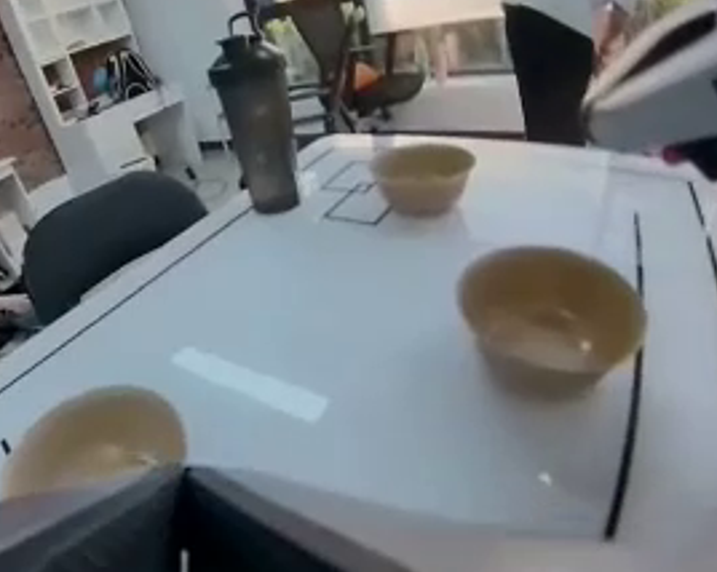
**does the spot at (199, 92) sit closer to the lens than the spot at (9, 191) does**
No

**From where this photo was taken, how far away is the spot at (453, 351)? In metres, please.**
0.30

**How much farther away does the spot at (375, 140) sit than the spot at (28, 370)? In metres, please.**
0.39

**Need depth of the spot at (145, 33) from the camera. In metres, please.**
2.82

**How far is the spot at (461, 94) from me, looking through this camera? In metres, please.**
2.65

